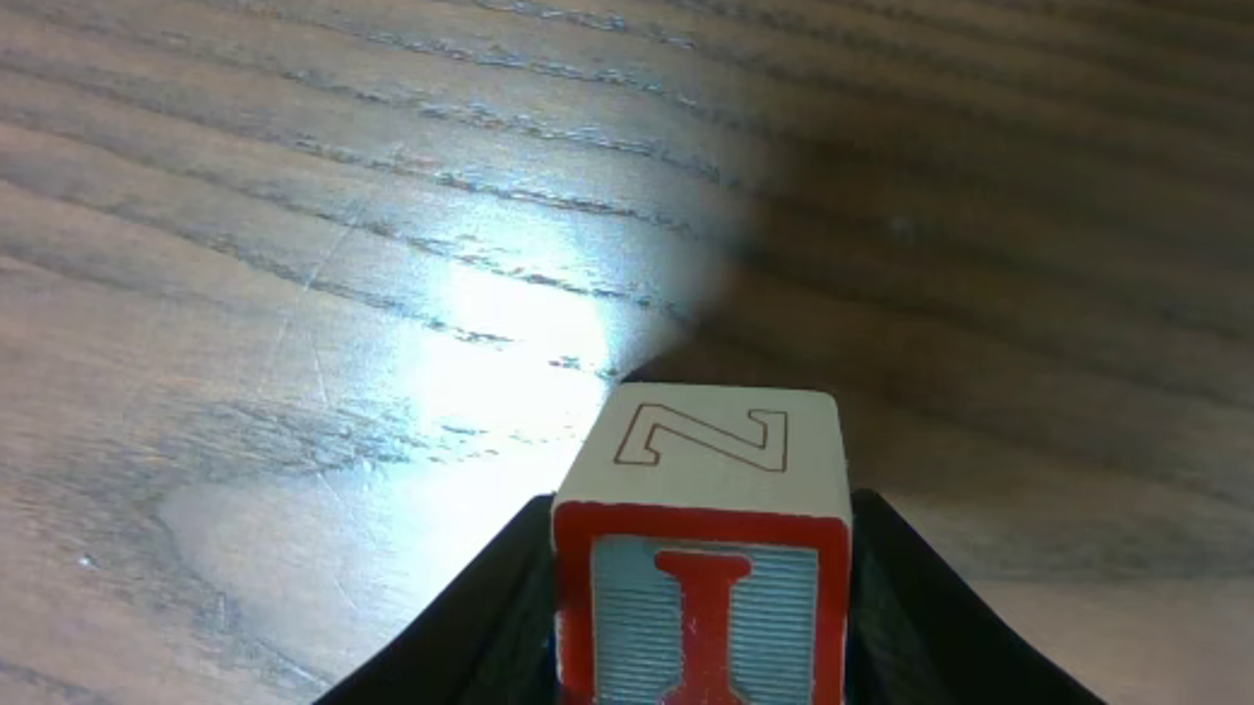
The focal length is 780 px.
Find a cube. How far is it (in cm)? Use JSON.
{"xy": [704, 499], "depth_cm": 7.9}
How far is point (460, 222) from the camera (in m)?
0.10
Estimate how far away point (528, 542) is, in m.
0.08
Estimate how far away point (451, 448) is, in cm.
11.3
